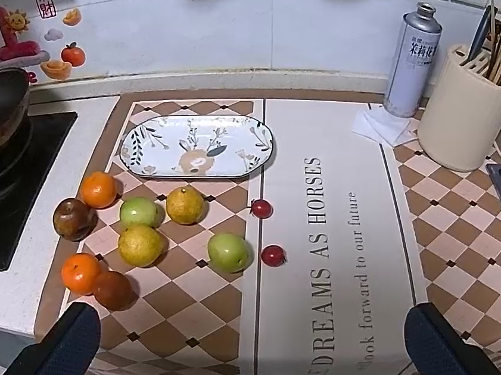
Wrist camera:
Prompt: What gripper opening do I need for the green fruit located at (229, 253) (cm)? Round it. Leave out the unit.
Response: 6

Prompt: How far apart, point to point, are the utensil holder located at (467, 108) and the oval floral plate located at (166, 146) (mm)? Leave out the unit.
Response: 547

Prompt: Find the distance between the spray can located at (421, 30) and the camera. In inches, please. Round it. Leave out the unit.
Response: 22

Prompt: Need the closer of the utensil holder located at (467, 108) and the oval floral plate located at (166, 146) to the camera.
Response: utensil holder

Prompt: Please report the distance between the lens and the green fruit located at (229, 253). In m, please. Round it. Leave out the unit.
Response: 0.50

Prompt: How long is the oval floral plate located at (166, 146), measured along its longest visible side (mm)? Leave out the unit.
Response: 285

